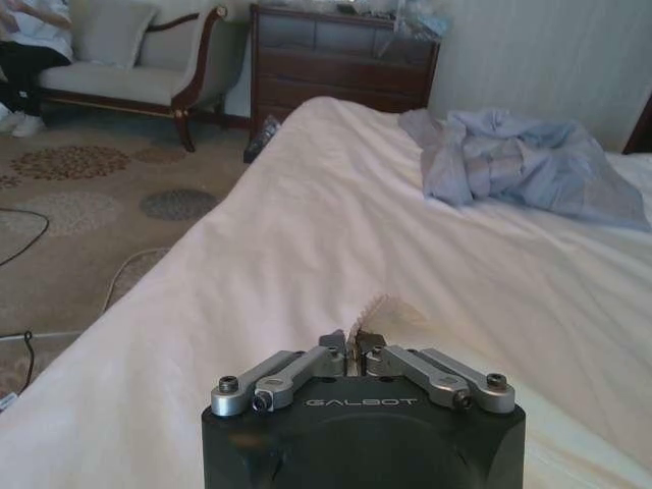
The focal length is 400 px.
Distance from camera to pixel (245, 274): does it exceed 30 cm?
(A) Yes
(B) No
A

Give me the direct distance from pixel (349, 17) to pixel (87, 397).
(A) 168 cm
(B) 255 cm
B

depth check: pixel (349, 17) vs pixel (604, 108), which is farther
(A) pixel (349, 17)
(B) pixel (604, 108)
B

Estimate the true distance between pixel (254, 349) and pixel (245, 274).
(A) 7 cm
(B) 10 cm
(C) 15 cm
B

Depth estimate for pixel (87, 397), please.
(A) 52 cm
(B) 26 cm
B

